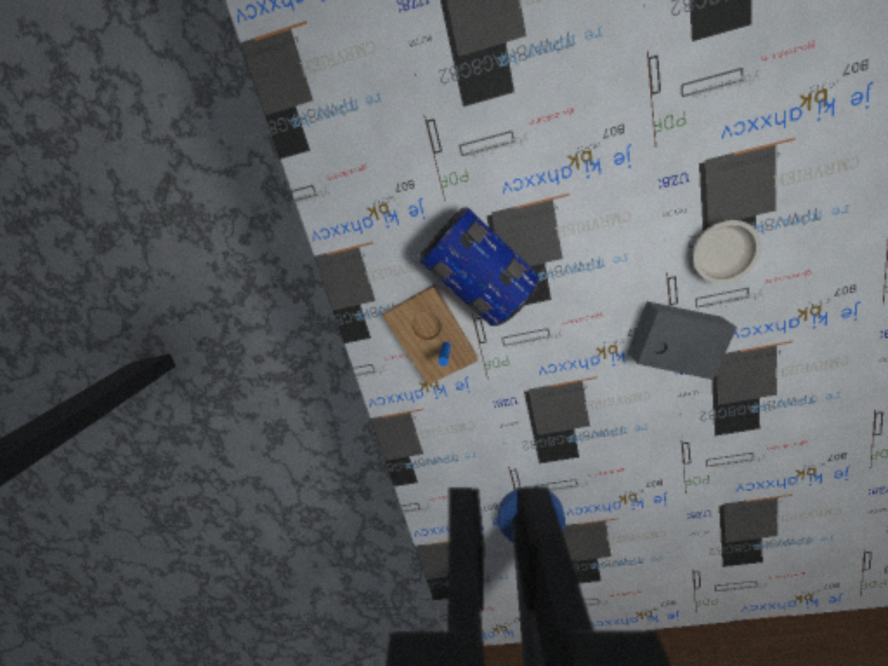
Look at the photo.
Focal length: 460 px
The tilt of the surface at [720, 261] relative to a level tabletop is 1 deg.
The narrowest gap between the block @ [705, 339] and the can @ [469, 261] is 131 mm.
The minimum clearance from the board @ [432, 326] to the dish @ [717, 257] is 254 mm.
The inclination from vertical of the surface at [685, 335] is 90 deg.
